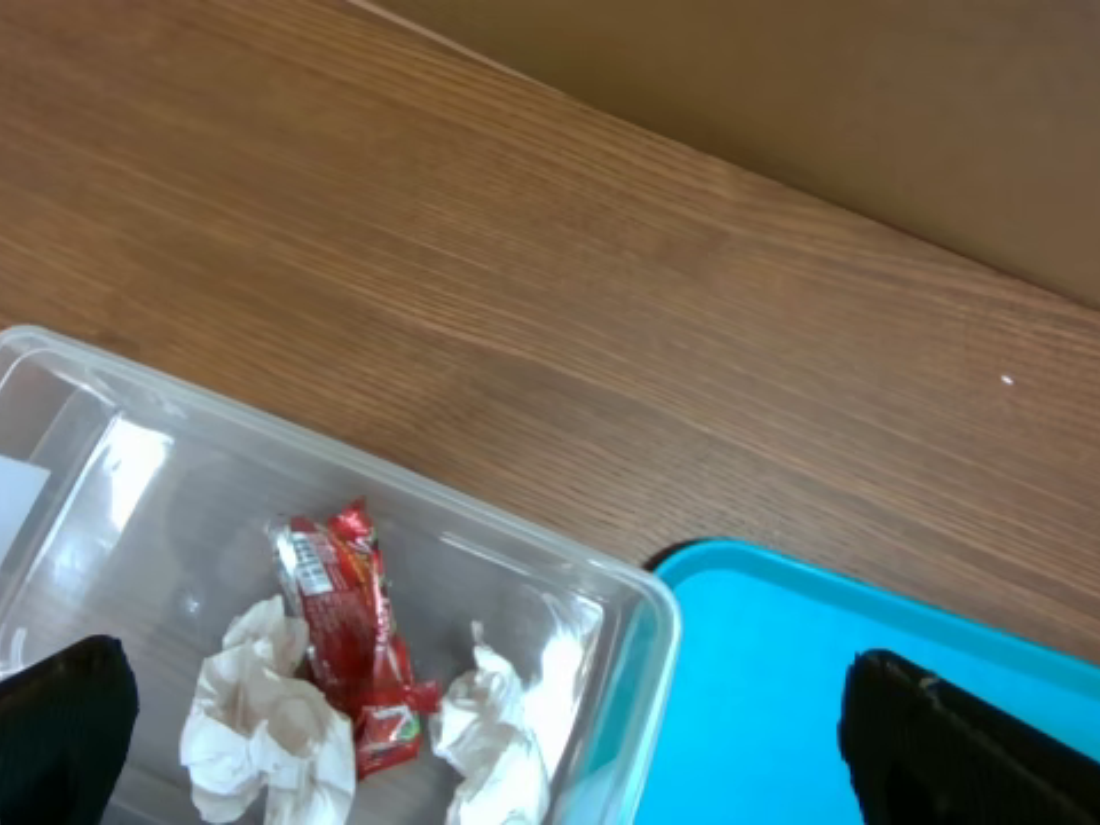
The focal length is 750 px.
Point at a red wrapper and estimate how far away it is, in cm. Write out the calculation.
Position in the image: (328, 553)
Edge pixels: (311, 521), (406, 759)
Apparent span = sqrt((406 - 311)^2 + (759 - 521)^2) = 256 px
True span: about 12.0 cm
Depth = focal length * true span / apparent span = 750 * 12.0 / 256 = 35.2 cm
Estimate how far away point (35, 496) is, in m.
0.377
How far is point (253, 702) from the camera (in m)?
0.314
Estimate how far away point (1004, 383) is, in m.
0.427
